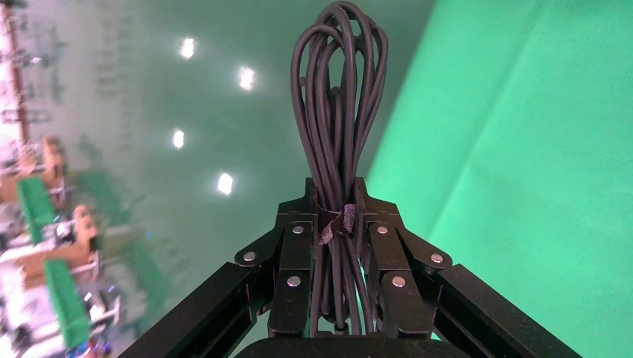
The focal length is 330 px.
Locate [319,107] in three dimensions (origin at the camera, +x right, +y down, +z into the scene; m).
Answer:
(0.001, -0.033, 0.144)

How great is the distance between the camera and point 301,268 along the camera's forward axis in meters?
0.10

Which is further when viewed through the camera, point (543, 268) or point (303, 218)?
point (543, 268)

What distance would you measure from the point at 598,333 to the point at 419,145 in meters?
0.25

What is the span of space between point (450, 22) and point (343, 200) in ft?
0.96

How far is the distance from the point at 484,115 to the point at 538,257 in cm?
15.7

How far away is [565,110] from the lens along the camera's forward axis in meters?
0.29

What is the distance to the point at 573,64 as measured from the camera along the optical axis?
28.4 centimetres

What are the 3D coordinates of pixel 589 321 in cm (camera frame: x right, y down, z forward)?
(26.3, 13.5, 31.2)

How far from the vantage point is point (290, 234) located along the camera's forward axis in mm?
119

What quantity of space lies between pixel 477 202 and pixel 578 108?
12.7cm

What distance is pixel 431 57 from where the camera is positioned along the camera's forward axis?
1.192 ft

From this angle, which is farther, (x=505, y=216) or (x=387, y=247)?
(x=505, y=216)

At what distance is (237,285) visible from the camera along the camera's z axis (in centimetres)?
9.5

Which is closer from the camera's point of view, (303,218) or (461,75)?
(303,218)

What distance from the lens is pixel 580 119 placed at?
0.944 ft

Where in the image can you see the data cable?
(337,98)

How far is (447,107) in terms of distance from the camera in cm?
36.2
